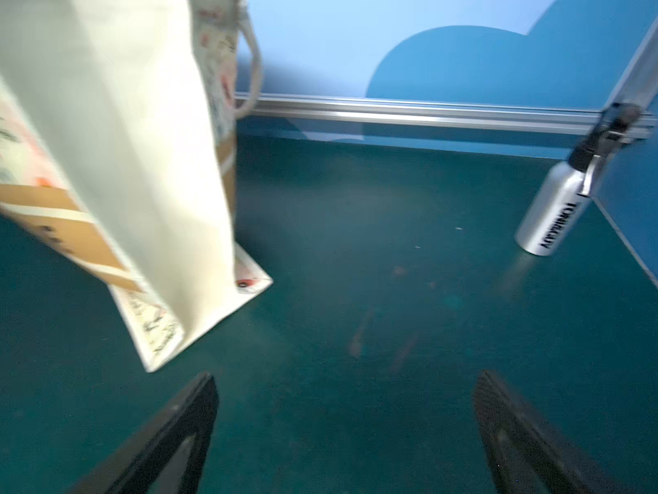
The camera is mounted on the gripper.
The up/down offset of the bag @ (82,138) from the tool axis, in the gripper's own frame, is 6.1 cm up.
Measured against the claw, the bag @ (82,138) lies left.
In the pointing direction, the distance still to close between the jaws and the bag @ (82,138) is 13.0 cm.
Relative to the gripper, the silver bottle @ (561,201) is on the right.
